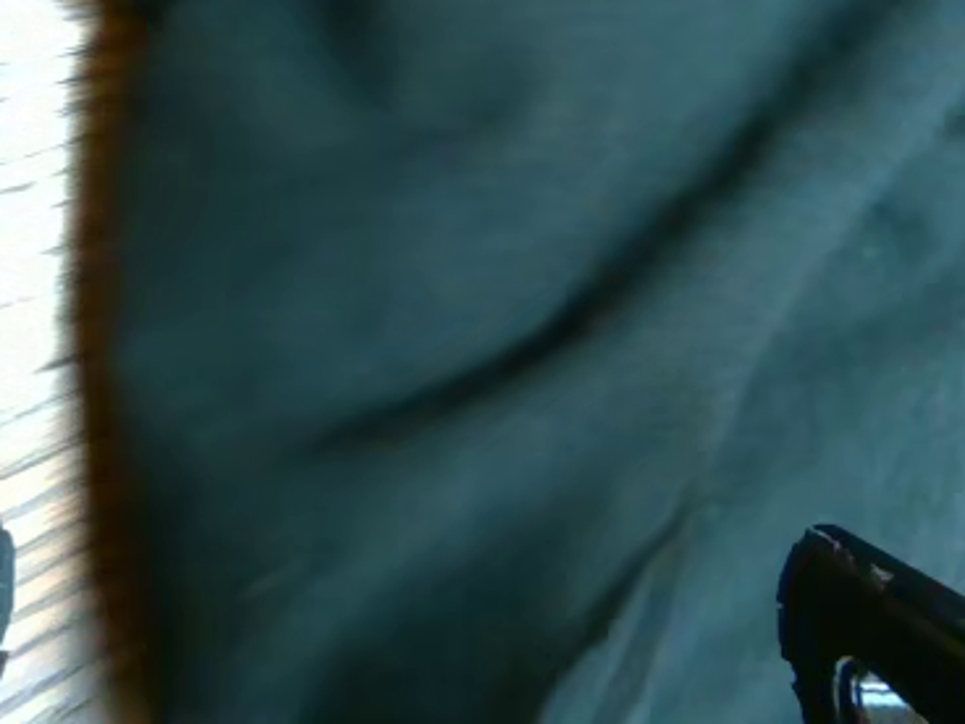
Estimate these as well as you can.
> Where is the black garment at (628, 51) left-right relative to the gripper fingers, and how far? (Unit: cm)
3.8 centimeters to the right, roughly.
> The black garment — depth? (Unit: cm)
It's roughly 14.3 centimeters from the lens.
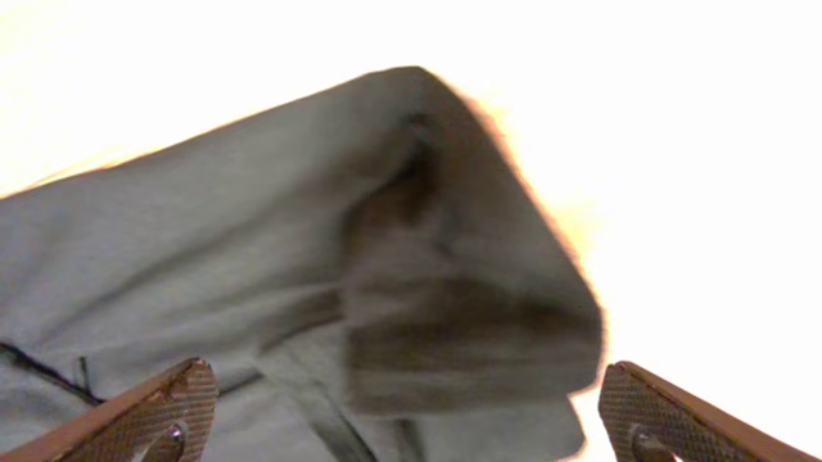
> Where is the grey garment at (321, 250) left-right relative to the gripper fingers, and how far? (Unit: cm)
4.5 centimeters to the left, roughly.
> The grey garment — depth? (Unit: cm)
It's roughly 21.6 centimeters from the lens.
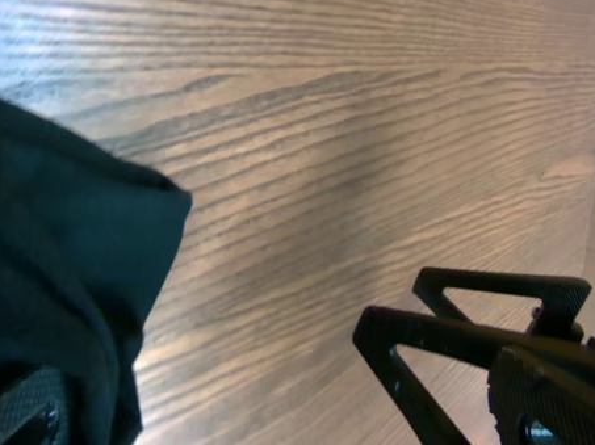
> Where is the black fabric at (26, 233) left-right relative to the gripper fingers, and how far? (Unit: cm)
9.5 centimeters to the left, roughly.
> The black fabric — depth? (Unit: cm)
It's roughly 15.1 centimeters from the lens.
